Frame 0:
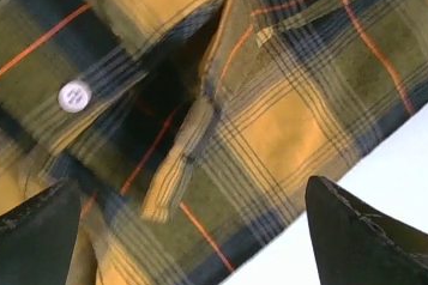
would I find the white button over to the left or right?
Left
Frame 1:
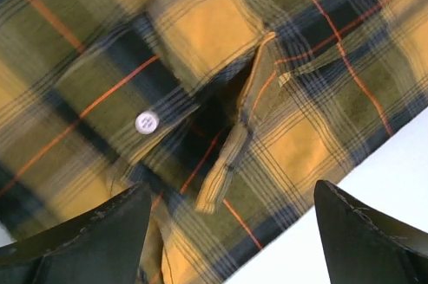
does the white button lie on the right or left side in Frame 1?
Left
